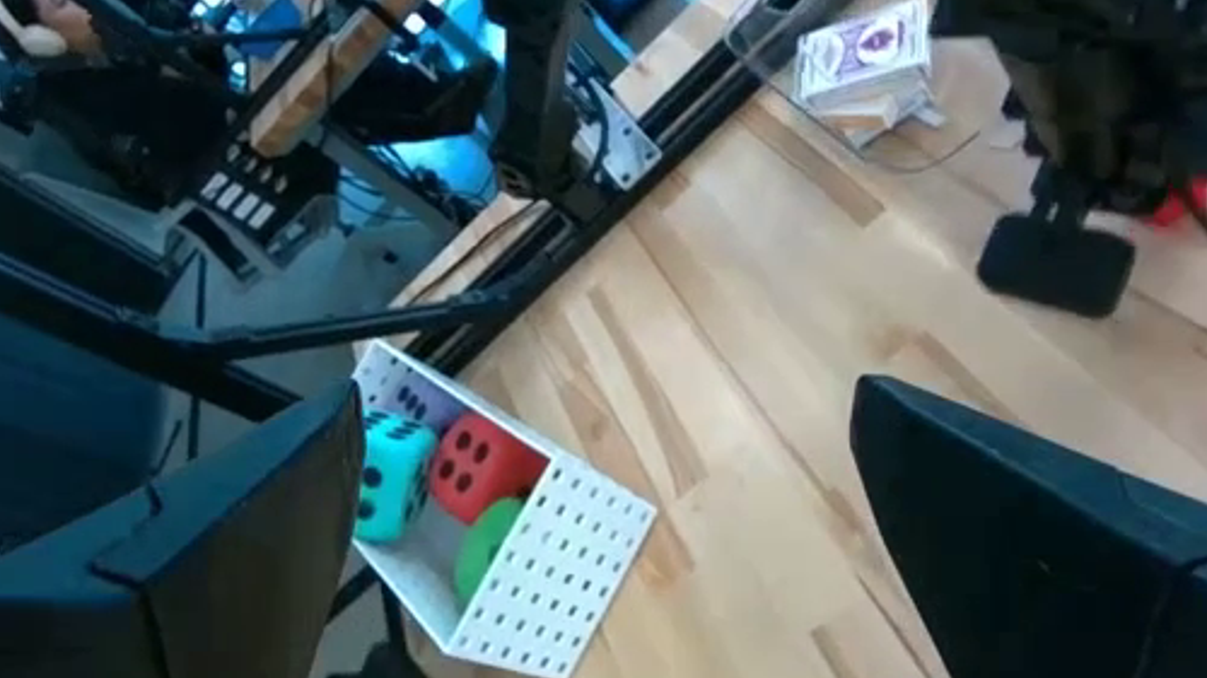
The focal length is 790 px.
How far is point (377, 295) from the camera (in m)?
2.595
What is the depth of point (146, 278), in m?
3.694
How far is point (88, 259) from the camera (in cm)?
356.1
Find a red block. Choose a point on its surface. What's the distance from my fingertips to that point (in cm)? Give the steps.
Where the fingertips would meet: pixel (625, 426), depth ≈ 10.9 cm
Red block: pixel (488, 466), depth ≈ 58.7 cm
Forward = object depth - fingertip depth = 58.7 - 10.9 = 47.8 cm
Right of the fingertips ≈ -5.5 cm
Down from the fingertips ≈ 11.1 cm
Distance = √(forward² + right² + down²) = √(47.8² + (-5.5)² + 11.1²) = 49.4 cm
